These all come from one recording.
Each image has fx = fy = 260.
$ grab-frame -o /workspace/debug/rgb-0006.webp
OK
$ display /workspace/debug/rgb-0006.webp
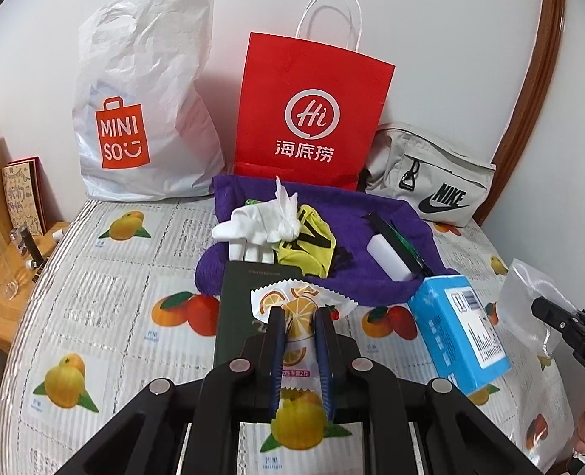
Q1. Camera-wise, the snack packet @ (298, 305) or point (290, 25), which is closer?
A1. the snack packet @ (298, 305)

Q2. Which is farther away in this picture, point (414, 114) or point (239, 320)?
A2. point (414, 114)

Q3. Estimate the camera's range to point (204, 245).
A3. 0.340 m

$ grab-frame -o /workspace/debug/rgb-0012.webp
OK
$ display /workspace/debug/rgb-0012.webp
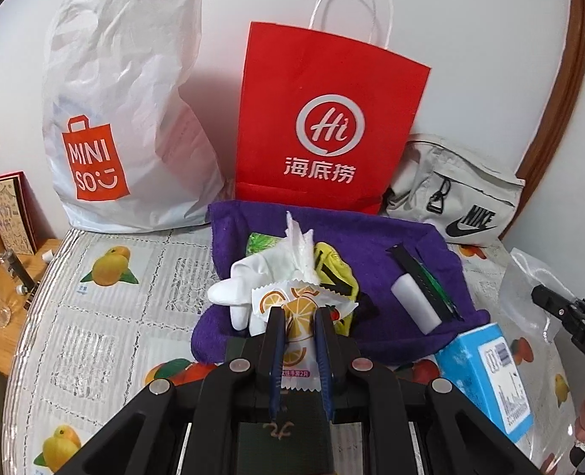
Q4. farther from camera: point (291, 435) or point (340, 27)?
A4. point (340, 27)

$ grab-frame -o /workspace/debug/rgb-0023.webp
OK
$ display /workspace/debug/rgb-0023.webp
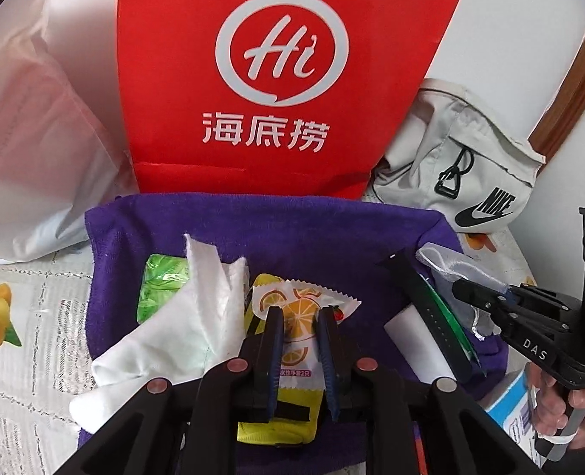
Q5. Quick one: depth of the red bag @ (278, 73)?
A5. 0.147 m

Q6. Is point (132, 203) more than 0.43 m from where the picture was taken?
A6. no

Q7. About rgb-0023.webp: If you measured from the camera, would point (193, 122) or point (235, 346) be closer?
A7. point (235, 346)

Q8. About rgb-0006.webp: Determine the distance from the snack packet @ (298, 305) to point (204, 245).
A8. 0.242 m

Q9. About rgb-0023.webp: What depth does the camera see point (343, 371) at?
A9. 0.072 m

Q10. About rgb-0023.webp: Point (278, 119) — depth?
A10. 0.178 m

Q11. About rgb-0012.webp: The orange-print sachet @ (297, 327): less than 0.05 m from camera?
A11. no

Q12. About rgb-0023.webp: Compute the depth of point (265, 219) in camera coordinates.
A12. 0.225 m

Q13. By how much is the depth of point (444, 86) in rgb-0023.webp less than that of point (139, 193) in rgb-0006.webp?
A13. 0.160 m

